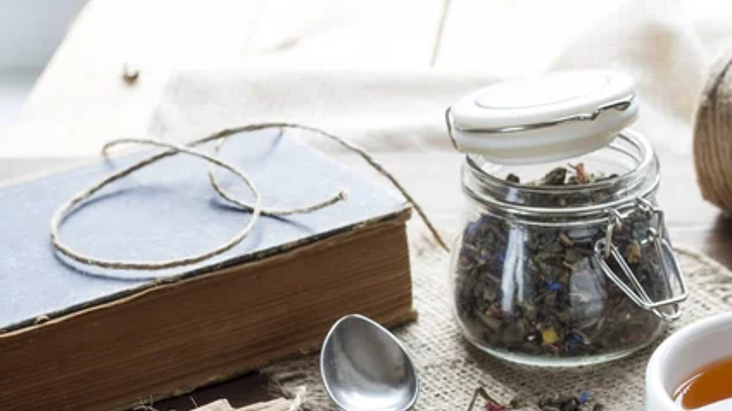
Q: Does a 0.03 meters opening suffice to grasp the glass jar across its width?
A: No
